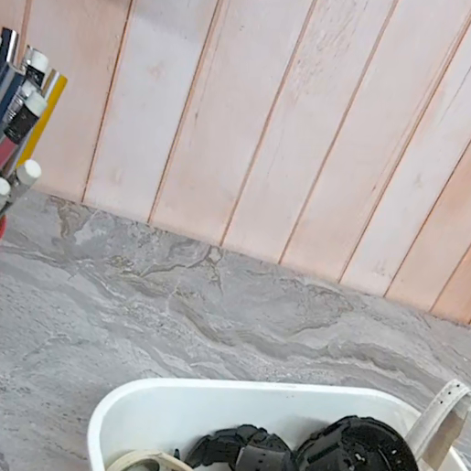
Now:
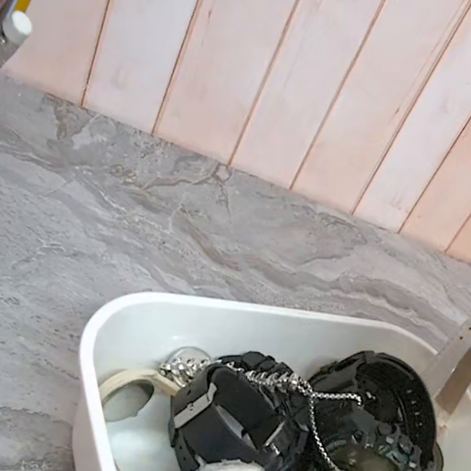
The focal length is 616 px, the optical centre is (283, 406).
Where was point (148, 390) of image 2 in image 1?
[153, 468]
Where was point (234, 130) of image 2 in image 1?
[224, 214]
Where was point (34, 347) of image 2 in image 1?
[45, 433]
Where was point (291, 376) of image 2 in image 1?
[282, 446]
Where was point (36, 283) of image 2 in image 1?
[45, 372]
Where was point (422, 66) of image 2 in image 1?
[395, 147]
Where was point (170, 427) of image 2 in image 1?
out of view
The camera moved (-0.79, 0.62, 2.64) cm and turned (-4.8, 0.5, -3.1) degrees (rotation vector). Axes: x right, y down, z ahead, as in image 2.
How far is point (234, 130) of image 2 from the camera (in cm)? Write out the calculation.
Match in image 1: (224, 214)
Lens distortion: small, but non-square pixels can throw off triangulation
Depth ~ 55.2 cm
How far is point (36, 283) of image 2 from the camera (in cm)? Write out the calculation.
Match in image 1: (45, 372)
Lens distortion: small, but non-square pixels can throw off triangulation
Depth ~ 35.2 cm
